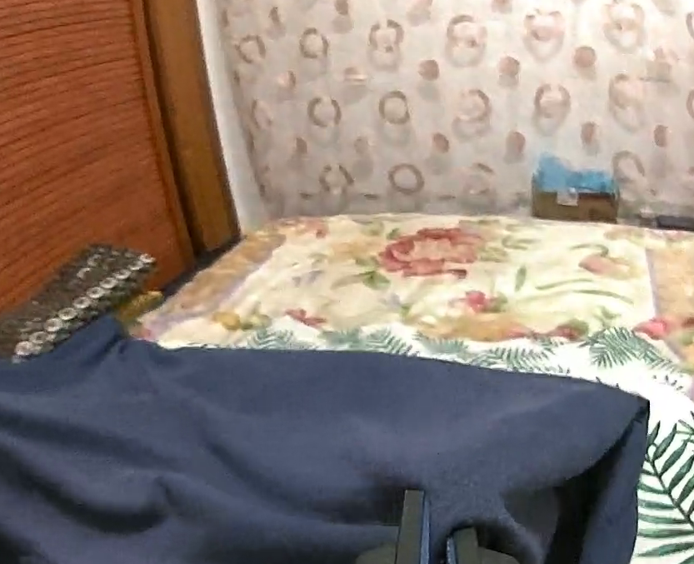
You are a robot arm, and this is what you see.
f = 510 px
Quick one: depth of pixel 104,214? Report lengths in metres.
1.218 metres
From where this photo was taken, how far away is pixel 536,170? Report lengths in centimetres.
193.6 centimetres
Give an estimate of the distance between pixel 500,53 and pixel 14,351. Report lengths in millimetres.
1908 millimetres
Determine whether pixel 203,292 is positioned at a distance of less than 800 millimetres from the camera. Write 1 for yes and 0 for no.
0
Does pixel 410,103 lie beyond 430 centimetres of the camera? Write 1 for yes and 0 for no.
0
